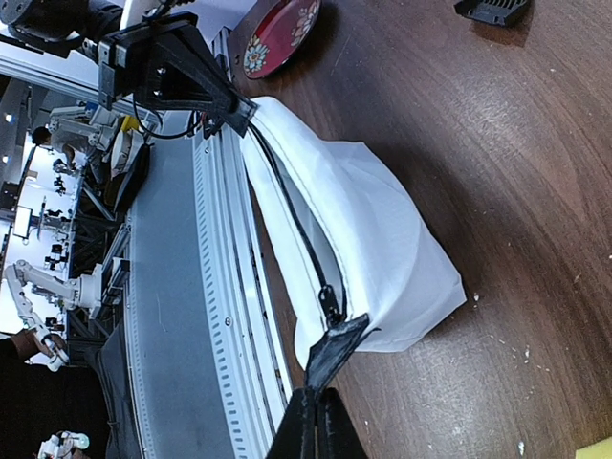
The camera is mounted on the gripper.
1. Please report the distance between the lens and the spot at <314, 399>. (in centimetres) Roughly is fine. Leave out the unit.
8
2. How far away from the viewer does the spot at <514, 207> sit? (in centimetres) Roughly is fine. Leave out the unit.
18
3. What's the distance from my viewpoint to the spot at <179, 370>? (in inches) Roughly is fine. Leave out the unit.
17
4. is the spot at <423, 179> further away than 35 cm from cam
No
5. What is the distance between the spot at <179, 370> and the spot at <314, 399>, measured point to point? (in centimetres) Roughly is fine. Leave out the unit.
45
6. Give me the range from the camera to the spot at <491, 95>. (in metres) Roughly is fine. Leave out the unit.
0.20
